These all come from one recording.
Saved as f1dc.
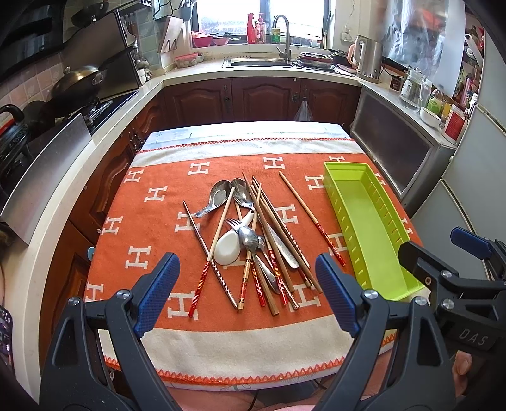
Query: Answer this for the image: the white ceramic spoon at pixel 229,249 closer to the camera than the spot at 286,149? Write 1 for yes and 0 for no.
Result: 1
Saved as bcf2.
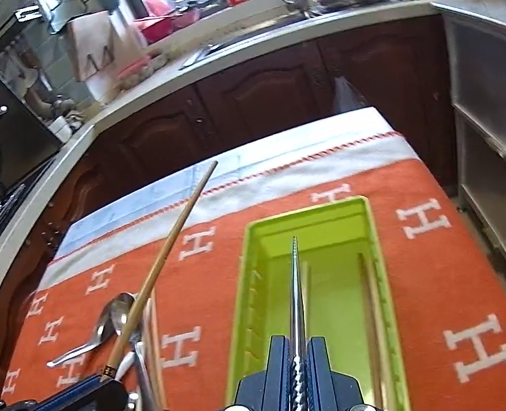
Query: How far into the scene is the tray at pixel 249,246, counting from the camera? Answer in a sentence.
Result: The range from the camera to the tray at pixel 249,246 is 12.3 in.
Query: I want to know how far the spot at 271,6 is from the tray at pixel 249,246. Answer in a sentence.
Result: The direct distance between the spot at 271,6 and the tray at pixel 249,246 works out to 50.8 in.
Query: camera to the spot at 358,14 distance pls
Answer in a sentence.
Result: The camera sees the spot at 358,14 at a depth of 31.6 in.
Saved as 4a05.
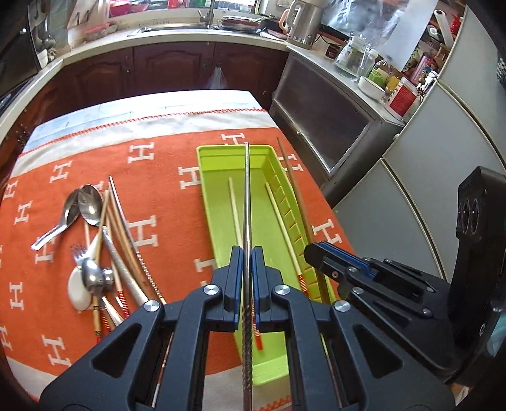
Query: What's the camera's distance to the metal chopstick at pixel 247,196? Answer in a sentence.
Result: The metal chopstick at pixel 247,196 lies at roughly 6.1 in from the camera.
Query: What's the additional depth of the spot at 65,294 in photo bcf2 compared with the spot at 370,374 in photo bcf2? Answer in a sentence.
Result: Relative to the camera, the spot at 65,294 in photo bcf2 is deeper than the spot at 370,374 in photo bcf2 by 10.6 in.
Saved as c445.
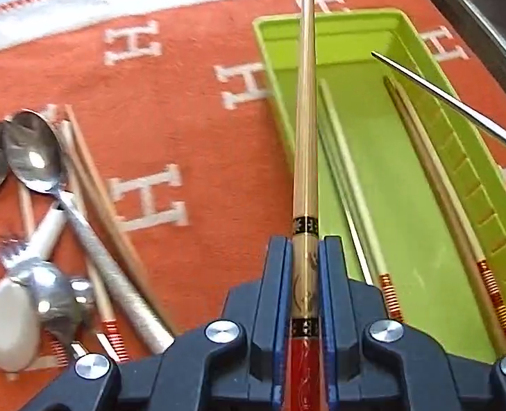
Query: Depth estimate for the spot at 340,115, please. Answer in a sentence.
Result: Along the camera's viewing axis, the spot at 340,115 is 11.5 in out.
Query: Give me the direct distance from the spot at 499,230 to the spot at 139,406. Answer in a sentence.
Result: The distance from the spot at 499,230 to the spot at 139,406 is 8.8 in.
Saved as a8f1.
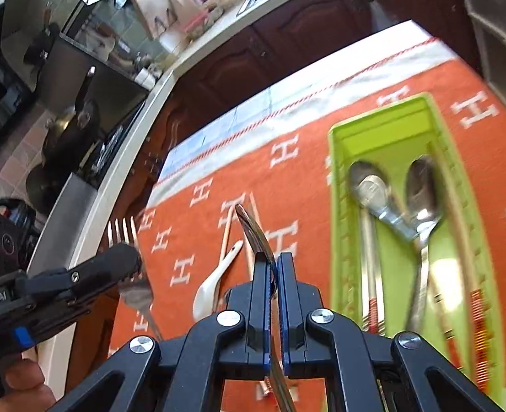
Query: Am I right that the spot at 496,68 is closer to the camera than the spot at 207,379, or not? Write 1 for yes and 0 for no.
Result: 0
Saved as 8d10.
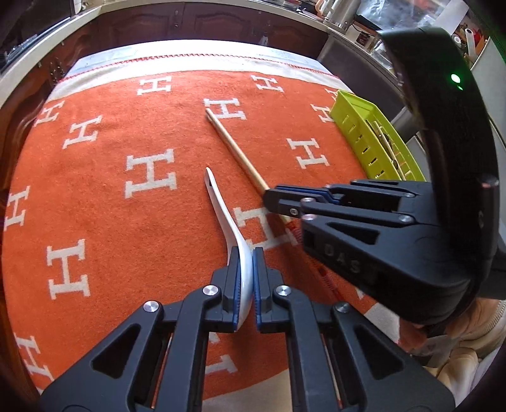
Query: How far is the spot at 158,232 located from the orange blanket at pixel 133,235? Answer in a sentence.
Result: Measured point to point, the spot at 158,232 and the orange blanket at pixel 133,235 are 0.8 in apart.
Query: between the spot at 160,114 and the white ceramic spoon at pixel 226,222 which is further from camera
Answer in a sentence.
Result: Out of the spot at 160,114 and the white ceramic spoon at pixel 226,222, the one further from the camera is the spot at 160,114.
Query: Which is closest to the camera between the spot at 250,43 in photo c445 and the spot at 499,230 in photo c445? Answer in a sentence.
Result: The nearer to the camera, of the spot at 250,43 in photo c445 and the spot at 499,230 in photo c445, is the spot at 499,230 in photo c445.
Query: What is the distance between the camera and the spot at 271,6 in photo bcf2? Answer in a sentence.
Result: The spot at 271,6 in photo bcf2 is at a depth of 49.3 in.
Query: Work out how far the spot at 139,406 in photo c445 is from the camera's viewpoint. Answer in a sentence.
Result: Relative to the camera, the spot at 139,406 in photo c445 sits at a depth of 2.9 in.
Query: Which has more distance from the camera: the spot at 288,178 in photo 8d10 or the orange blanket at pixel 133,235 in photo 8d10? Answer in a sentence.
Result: Of the orange blanket at pixel 133,235 in photo 8d10 and the spot at 288,178 in photo 8d10, the one farther from the camera is the spot at 288,178 in photo 8d10.
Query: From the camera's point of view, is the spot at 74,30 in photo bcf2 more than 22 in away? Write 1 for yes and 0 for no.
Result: 1
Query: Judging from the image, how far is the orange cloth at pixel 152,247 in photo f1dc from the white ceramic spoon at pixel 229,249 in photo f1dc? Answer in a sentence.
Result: The orange cloth at pixel 152,247 in photo f1dc and the white ceramic spoon at pixel 229,249 in photo f1dc sit about 5.4 in from each other.
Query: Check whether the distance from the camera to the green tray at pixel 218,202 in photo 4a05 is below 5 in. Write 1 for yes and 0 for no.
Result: 0
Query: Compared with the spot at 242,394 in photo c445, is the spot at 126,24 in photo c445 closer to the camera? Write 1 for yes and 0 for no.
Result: 0
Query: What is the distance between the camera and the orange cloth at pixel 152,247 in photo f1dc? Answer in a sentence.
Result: The orange cloth at pixel 152,247 in photo f1dc lies at roughly 11.9 in from the camera.
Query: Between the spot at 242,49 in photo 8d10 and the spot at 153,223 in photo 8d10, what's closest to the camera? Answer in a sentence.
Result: Of the spot at 242,49 in photo 8d10 and the spot at 153,223 in photo 8d10, the shallower in depth is the spot at 153,223 in photo 8d10.
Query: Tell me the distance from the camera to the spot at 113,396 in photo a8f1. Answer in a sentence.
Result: The distance from the camera to the spot at 113,396 in photo a8f1 is 2.1 in.
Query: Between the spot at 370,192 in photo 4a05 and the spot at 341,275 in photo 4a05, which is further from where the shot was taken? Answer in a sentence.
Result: When the spot at 341,275 in photo 4a05 and the spot at 370,192 in photo 4a05 are compared by camera distance, the farther is the spot at 370,192 in photo 4a05.
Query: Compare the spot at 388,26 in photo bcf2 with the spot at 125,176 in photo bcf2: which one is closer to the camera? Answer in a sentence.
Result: The nearer to the camera, of the spot at 388,26 in photo bcf2 and the spot at 125,176 in photo bcf2, is the spot at 388,26 in photo bcf2.
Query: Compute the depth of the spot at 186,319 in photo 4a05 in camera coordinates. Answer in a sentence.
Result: Relative to the camera, the spot at 186,319 in photo 4a05 sits at a depth of 2.4 in.
